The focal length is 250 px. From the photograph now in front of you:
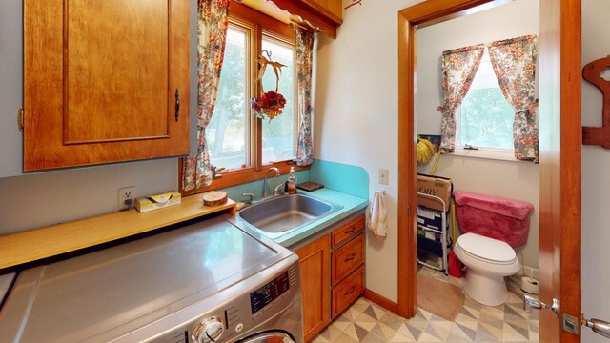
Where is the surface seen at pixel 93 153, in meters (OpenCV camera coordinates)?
(-0.77, -0.06, 0.93)

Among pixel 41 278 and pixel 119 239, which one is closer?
pixel 41 278

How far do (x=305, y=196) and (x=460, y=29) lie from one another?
235 centimetres

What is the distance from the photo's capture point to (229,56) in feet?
6.13

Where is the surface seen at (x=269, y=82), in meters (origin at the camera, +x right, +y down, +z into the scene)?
(-0.30, -0.74, 2.12)

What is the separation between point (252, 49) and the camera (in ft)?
6.47

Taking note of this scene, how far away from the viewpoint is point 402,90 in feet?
5.80

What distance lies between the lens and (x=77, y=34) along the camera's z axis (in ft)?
2.83

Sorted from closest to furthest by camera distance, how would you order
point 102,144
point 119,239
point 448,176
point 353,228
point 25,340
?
point 25,340 → point 102,144 → point 119,239 → point 353,228 → point 448,176

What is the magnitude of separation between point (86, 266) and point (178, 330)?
0.56 meters

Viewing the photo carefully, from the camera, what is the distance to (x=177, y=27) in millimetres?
1101

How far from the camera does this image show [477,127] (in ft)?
8.75

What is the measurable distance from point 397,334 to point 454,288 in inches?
35.1

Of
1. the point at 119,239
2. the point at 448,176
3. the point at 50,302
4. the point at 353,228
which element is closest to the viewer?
the point at 50,302

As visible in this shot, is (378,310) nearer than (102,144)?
No

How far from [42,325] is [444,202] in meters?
2.80

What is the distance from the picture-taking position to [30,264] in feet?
3.08

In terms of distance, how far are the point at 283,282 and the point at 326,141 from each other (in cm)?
158

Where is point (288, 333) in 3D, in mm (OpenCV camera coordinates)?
(-64, 619, 967)

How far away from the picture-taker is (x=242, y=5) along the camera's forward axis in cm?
184

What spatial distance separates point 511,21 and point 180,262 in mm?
3209

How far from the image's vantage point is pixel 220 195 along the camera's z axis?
1458 millimetres

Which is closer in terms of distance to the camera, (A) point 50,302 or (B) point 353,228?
(A) point 50,302
